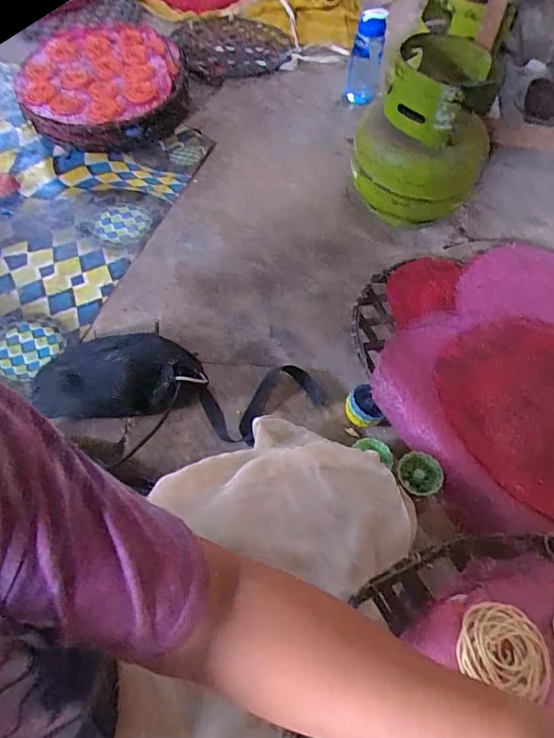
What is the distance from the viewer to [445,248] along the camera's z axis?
1.015 m

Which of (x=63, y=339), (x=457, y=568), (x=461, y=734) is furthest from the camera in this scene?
(x=63, y=339)

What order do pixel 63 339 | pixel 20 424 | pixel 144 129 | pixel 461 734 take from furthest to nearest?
pixel 144 129, pixel 63 339, pixel 461 734, pixel 20 424

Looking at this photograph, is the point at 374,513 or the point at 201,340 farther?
the point at 201,340

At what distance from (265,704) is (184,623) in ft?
0.246

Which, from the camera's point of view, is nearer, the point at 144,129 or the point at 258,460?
the point at 258,460

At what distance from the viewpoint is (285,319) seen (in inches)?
34.44

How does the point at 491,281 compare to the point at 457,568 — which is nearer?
the point at 457,568

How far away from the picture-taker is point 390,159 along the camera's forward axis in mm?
947

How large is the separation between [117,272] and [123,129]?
427 millimetres

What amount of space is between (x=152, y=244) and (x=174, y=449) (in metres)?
0.460

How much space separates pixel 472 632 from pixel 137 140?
121.1 centimetres

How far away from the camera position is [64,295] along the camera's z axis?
905 mm

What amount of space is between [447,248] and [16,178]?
998mm

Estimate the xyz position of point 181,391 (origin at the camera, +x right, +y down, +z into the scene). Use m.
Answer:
(-0.145, 0.034, 0.719)

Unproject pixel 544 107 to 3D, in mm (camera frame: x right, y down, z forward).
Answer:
(585, -574, 1035)

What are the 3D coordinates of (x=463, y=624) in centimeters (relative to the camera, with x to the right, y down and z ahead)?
(14.7, 20.2, 37.6)

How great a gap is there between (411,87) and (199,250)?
1.609ft

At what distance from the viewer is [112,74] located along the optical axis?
3.964 ft

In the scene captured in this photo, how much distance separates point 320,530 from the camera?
49.6 centimetres

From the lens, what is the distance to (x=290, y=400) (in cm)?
78.4

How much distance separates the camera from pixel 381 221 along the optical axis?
1.029 m

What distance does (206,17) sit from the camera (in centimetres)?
170.4
